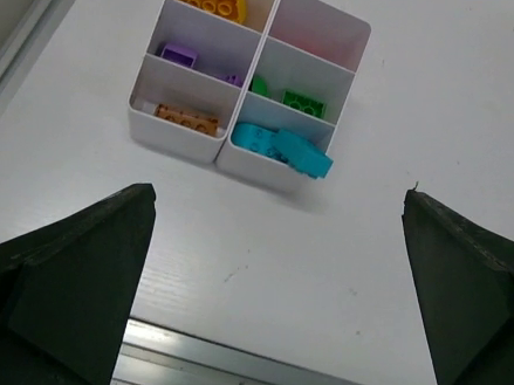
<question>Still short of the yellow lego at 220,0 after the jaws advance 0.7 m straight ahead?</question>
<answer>No.</answer>
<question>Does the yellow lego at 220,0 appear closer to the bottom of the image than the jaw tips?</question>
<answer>No.</answer>
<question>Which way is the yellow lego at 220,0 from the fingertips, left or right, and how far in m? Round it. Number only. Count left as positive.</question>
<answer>0.07</answer>
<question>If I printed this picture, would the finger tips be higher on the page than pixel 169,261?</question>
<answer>Yes.</answer>
